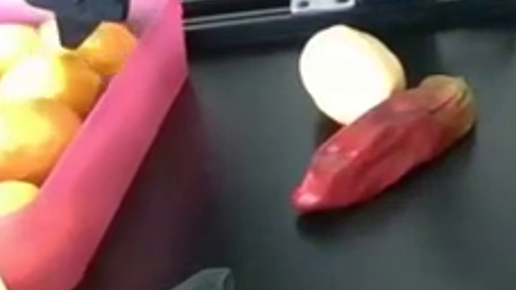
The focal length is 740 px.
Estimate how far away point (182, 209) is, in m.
0.423
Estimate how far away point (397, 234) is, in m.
0.384
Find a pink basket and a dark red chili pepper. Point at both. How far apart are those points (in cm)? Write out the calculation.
Pink basket: at (39, 243), depth ≈ 35.1 cm
Dark red chili pepper: at (417, 125), depth ≈ 41.1 cm
Offset across the image ≈ 19.6 cm
Depth offset = 41.1 − 35.1 = 6.0 cm
Straight-line distance = √(offset across the image² + depth offset²) = √(19.6² + 6.0²) = 20.5 cm
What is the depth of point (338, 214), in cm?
40.3
